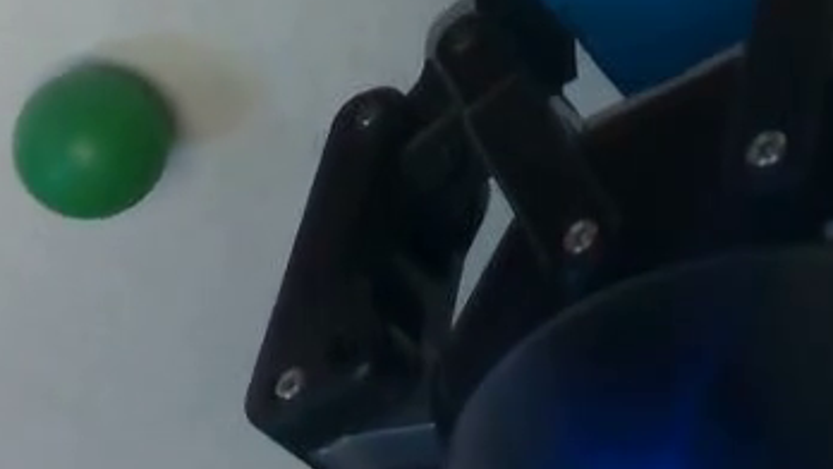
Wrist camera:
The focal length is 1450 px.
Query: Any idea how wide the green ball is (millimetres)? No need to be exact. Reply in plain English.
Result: Measured across, the green ball comes to 44 millimeters.
